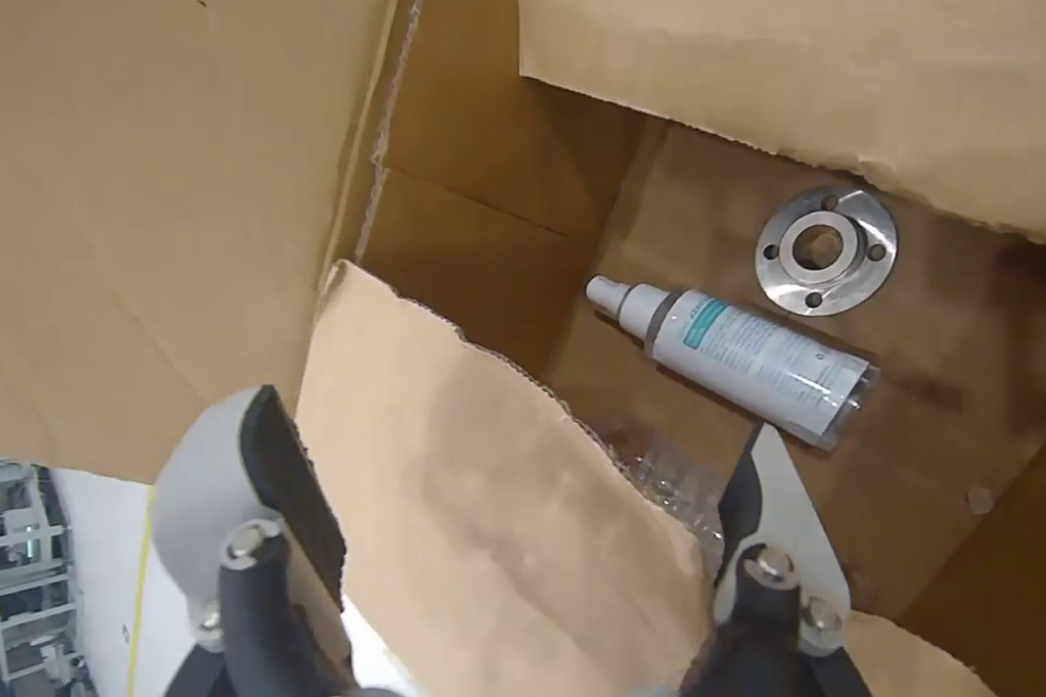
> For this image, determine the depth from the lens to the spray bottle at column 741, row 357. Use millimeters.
208 millimeters
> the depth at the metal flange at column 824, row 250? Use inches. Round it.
8 inches
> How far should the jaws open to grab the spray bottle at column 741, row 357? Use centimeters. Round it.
4 centimeters
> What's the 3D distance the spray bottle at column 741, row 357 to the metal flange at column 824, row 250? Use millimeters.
57 millimeters
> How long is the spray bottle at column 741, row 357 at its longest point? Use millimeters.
138 millimeters
